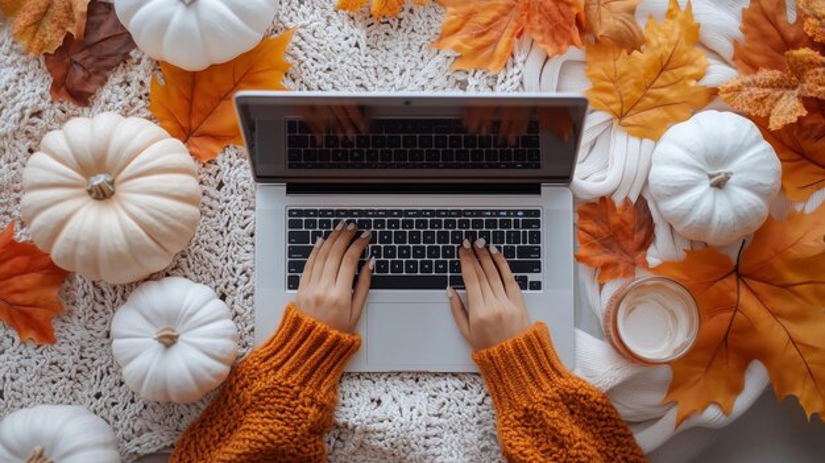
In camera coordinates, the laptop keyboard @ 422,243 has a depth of 112 cm.
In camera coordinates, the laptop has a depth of 112 cm.
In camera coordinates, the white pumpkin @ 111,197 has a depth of 105 cm.
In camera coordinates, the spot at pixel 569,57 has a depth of 114 cm.
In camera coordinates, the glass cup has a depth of 110 cm.
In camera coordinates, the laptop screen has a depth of 107 cm.
